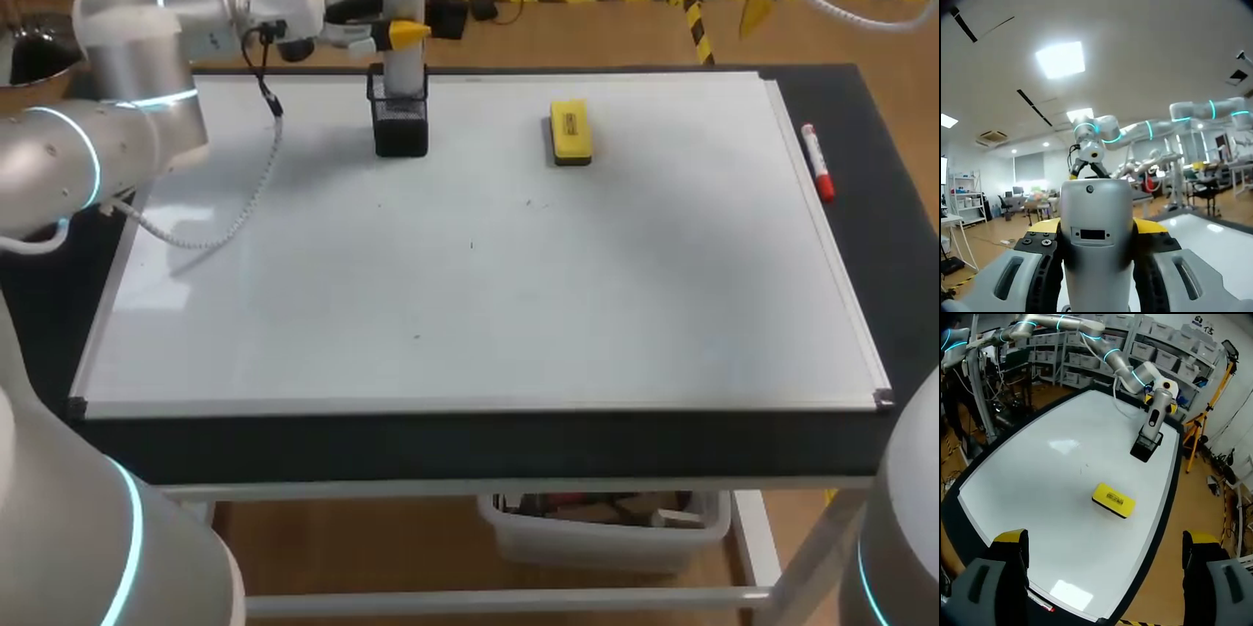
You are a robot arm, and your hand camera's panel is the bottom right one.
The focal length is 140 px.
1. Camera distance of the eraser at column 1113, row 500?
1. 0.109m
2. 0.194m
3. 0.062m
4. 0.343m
4
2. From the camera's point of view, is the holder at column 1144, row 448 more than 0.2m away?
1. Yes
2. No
1
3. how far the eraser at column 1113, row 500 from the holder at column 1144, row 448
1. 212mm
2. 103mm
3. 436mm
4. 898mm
1
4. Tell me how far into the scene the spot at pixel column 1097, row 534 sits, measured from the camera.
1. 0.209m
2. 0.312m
2
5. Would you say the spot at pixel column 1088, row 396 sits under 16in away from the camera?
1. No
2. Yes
1
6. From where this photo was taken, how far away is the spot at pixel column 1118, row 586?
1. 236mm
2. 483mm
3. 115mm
1
